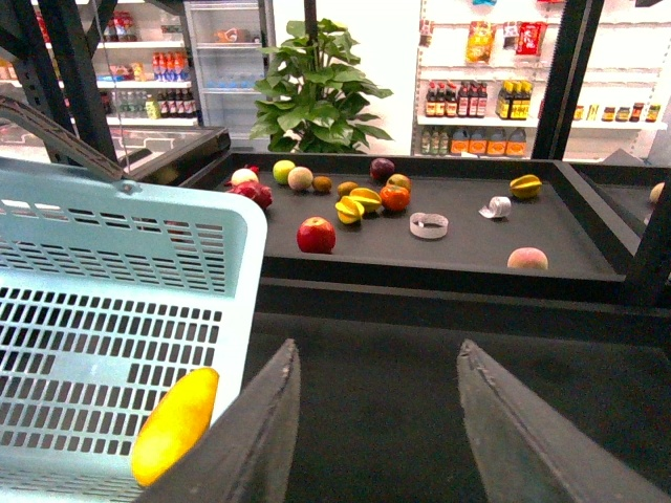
Operator: Tell me how far into the scene point (157, 472) sits, measured from the camera. In inches, please. Answer in JSON.
Robot: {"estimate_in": 14.9}
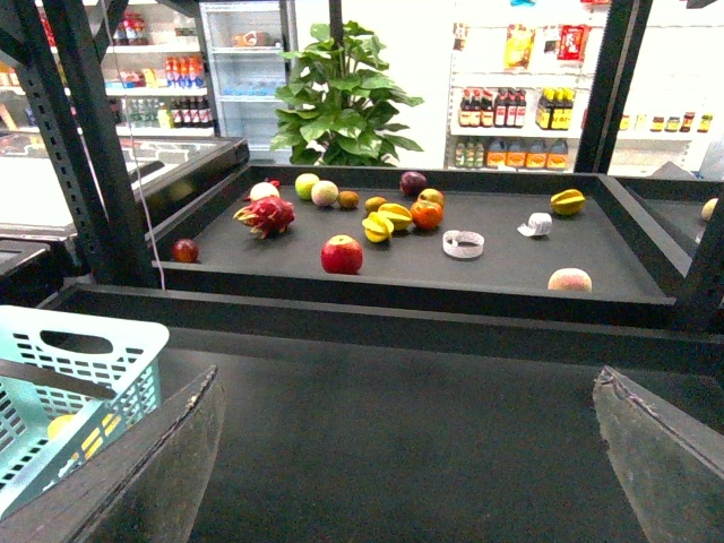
Operator: Tell me how far into the scene point (93, 63) sits, measured from the camera. In inches, please. Answer in JSON.
Robot: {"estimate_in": 28.7}
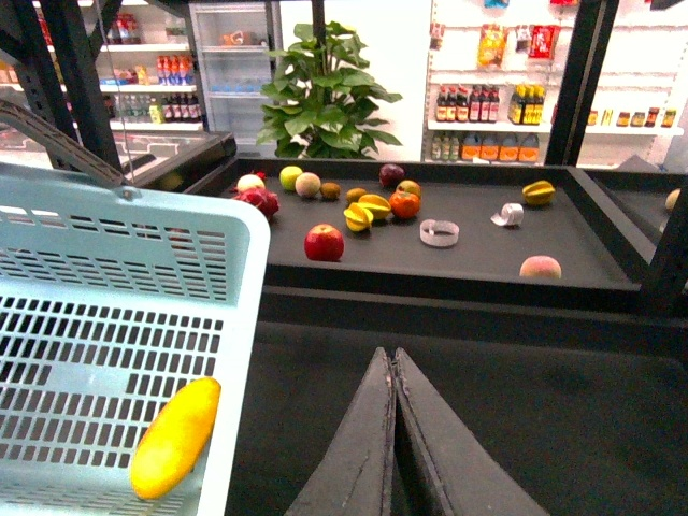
Operator: Tell me how far into the scene point (640, 302) sits, measured from the camera. In inches, please. Answer in JSON.
Robot: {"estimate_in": 30.4}
